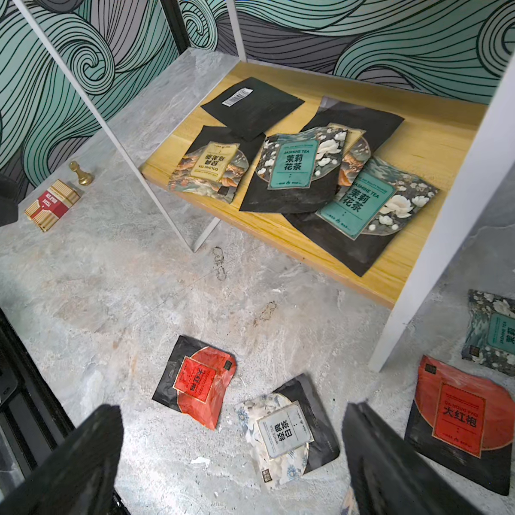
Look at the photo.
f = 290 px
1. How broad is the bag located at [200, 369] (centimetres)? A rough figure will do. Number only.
8
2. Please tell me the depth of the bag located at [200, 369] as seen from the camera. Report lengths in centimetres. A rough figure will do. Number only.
36
